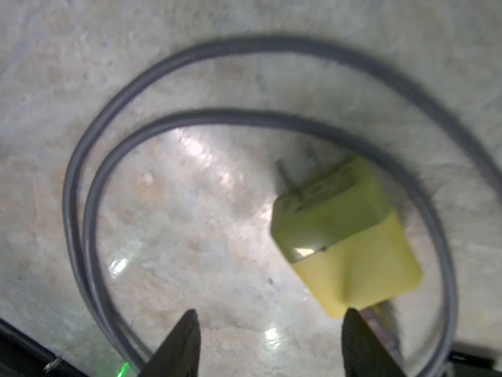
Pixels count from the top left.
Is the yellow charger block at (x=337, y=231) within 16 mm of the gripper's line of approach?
no

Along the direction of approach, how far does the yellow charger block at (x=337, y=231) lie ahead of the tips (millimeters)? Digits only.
11

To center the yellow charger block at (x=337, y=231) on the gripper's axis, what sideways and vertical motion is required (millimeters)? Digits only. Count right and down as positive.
22, -27

